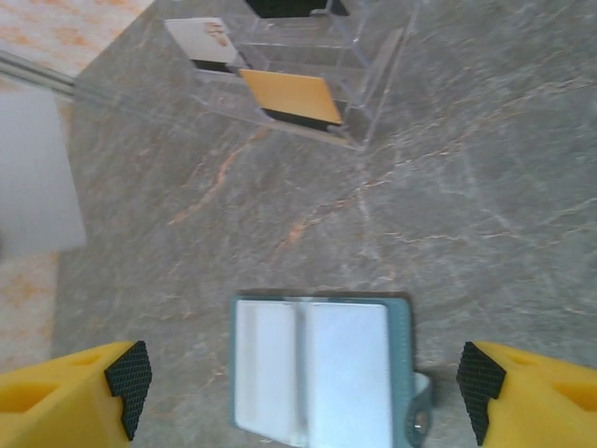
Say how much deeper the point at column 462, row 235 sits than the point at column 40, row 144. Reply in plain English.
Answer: Roughly 3.7 centimeters farther from the camera.
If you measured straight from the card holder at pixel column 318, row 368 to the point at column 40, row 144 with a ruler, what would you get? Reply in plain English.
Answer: Around 20.2 centimeters.
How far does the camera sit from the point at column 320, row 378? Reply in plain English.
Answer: It's 24.1 centimeters away.
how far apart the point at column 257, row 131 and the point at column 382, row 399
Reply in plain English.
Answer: Best guess: 23.1 centimeters.
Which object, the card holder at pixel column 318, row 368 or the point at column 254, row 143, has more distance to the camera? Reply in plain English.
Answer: The point at column 254, row 143, by depth.
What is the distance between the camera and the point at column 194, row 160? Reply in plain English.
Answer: 38.3 centimeters from the camera.
